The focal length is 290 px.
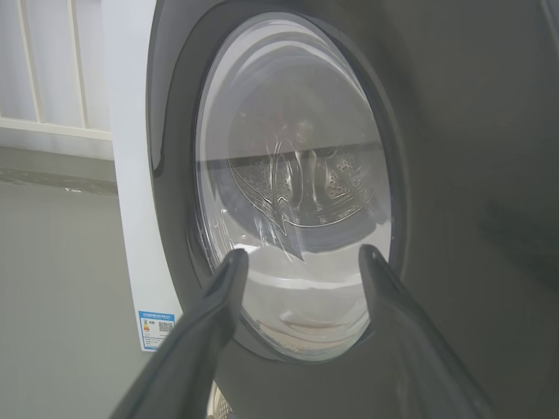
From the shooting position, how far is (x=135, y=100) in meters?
0.395

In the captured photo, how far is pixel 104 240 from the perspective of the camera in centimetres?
97.6

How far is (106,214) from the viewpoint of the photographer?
1.111 metres

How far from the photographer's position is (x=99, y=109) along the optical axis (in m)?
1.175

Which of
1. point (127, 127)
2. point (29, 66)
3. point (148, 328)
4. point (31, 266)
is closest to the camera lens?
point (127, 127)

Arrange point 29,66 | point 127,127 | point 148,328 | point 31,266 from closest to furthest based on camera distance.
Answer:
1. point 127,127
2. point 148,328
3. point 31,266
4. point 29,66

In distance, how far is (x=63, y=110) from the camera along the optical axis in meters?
1.176

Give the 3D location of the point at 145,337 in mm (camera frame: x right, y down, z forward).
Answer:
(-264, 254, 601)

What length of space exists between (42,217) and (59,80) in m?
0.512

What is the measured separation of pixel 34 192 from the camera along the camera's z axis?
47.22 inches

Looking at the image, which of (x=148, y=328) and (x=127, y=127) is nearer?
(x=127, y=127)

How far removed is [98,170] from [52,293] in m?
0.698

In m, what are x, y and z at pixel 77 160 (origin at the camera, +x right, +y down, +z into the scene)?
(-0.895, -0.217, 1.352)

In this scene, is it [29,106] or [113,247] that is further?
[29,106]

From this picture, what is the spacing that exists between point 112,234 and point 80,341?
0.424 metres

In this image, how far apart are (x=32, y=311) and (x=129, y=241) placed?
1.403ft

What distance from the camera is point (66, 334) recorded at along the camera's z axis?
2.185ft

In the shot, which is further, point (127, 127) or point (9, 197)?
point (9, 197)

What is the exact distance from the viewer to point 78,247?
93.5 centimetres

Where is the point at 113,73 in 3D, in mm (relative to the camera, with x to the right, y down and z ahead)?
(-211, -174, 380)

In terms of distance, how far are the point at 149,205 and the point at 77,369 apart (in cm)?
40.0

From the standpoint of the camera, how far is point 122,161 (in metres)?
0.436

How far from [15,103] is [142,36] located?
118.6 cm
